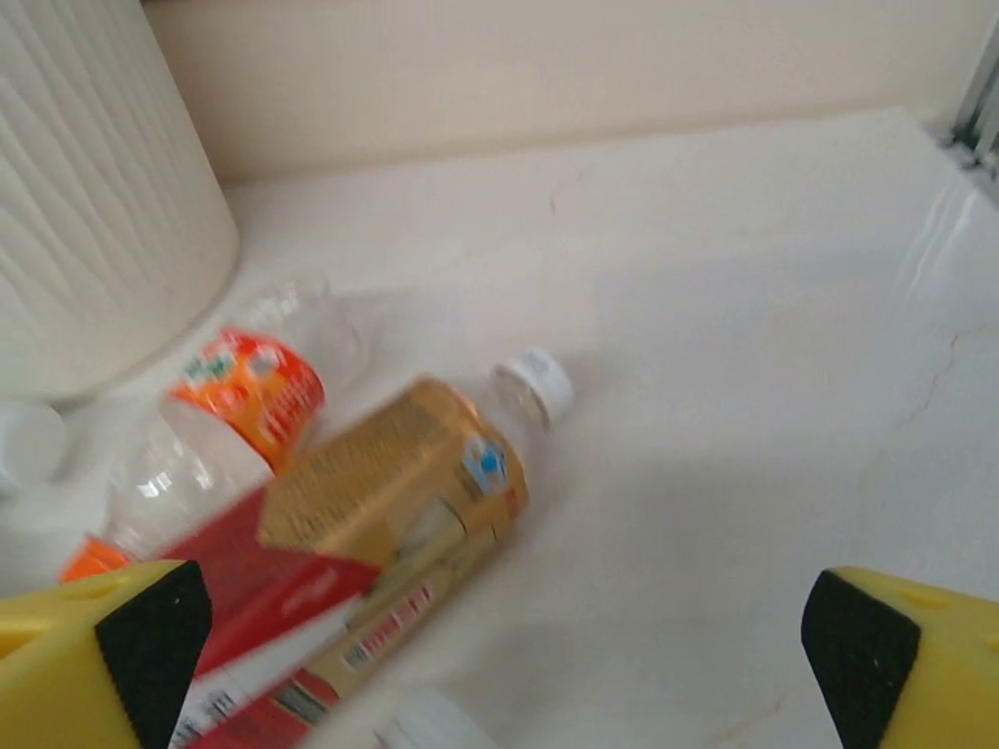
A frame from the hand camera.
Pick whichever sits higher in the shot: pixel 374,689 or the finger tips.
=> The finger tips.
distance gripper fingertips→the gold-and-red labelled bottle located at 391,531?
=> 9.7 cm.
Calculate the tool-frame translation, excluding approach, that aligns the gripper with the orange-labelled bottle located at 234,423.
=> 10.3 cm left, 5.1 cm down.
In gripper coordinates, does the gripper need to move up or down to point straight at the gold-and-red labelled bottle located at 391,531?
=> Down.
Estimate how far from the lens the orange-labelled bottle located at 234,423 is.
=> 23.6 cm.
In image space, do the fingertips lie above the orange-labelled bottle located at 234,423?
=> No.
